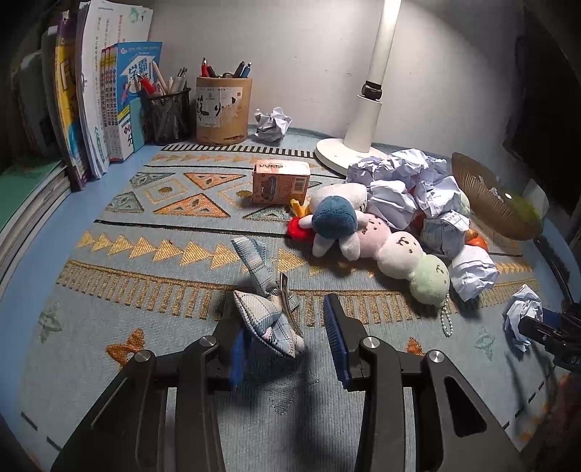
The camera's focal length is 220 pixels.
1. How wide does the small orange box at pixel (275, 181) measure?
I'd put it at 2.2 inches.
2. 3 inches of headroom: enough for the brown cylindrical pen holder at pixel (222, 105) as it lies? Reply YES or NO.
NO.
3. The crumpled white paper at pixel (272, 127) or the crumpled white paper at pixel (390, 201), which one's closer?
The crumpled white paper at pixel (390, 201) sits closer.
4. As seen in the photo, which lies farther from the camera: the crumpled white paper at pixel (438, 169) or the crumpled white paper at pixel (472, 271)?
The crumpled white paper at pixel (438, 169) is farther.
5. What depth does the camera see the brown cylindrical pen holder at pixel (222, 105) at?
I'd estimate 11.6 inches.
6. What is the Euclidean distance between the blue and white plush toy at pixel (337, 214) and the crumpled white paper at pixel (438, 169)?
I'd say 5.8 inches.
